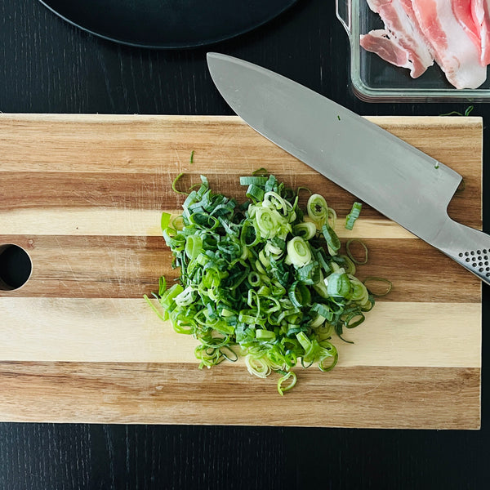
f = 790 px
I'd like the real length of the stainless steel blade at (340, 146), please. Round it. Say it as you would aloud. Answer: Nineteen centimetres
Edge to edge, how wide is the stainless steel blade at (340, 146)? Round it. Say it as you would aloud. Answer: Five centimetres
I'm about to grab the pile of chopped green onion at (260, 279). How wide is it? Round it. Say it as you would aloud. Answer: Fifteen centimetres
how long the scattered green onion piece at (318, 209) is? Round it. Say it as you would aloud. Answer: Two centimetres
